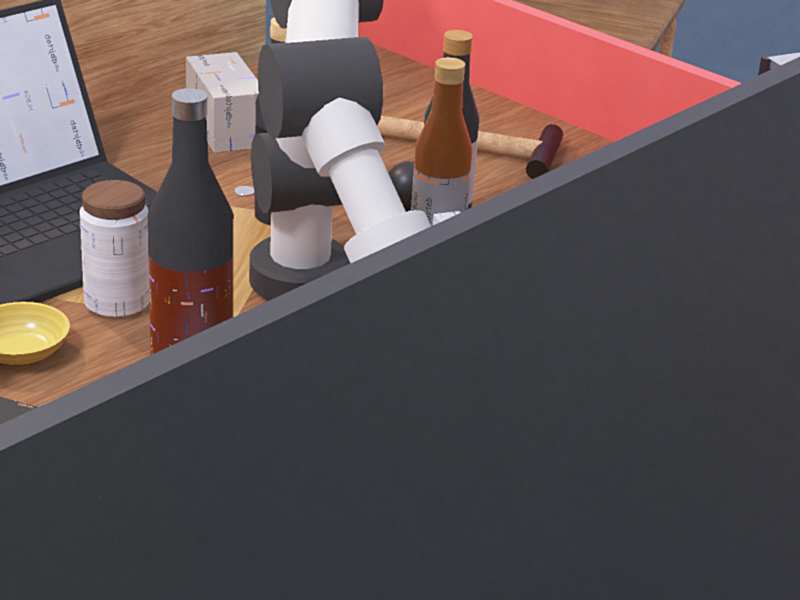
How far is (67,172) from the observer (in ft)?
6.302

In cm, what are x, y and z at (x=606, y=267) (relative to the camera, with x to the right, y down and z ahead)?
(16.1, -2.5, 129.7)

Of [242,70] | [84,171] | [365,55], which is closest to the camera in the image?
[365,55]

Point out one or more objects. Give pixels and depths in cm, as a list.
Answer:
- jar (115, 248): 162.7 cm

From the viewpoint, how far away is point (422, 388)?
1.170m

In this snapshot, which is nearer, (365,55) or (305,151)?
(365,55)

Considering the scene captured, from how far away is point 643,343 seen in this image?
1393 millimetres

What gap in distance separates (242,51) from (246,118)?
1.737ft

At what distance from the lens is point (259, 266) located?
1.712 metres

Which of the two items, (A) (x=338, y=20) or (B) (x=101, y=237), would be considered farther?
(B) (x=101, y=237)

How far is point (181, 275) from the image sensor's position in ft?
4.803

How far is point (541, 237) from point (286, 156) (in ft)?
1.616

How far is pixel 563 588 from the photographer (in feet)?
4.792

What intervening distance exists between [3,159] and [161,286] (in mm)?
477

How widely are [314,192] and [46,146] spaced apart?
0.406 metres

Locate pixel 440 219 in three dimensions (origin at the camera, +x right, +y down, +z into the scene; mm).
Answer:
(41, -82, 1704)

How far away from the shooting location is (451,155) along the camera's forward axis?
67.59 inches

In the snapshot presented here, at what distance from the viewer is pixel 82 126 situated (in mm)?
1933
